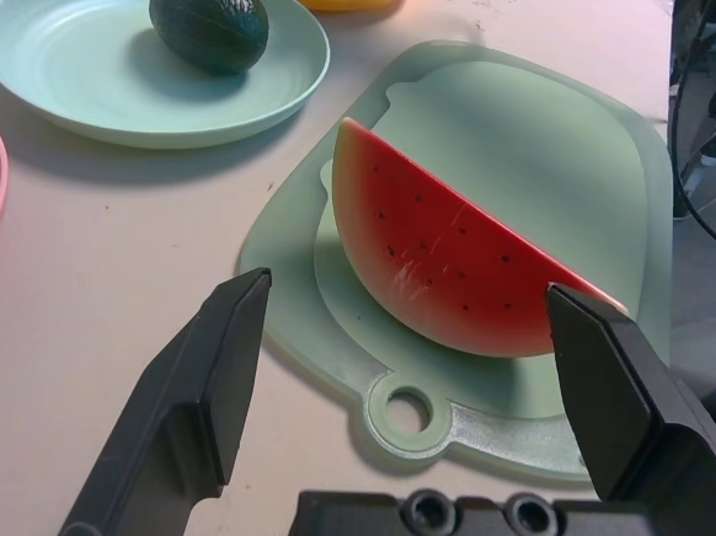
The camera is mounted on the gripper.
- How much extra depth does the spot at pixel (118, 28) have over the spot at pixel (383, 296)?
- I'd say 11.4 centimeters.
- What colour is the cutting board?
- The cutting board is pale green.
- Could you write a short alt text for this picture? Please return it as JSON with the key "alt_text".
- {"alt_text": "A toy watermelon slice on a green cutting board between dark gripper fingers, with a plate holding a dark green fruit behind it."}
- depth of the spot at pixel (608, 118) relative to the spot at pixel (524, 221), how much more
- Roughly 9.1 centimeters.
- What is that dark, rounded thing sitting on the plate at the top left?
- It looks like an avocado.
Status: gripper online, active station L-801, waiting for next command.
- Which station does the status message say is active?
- The active station is L-801.
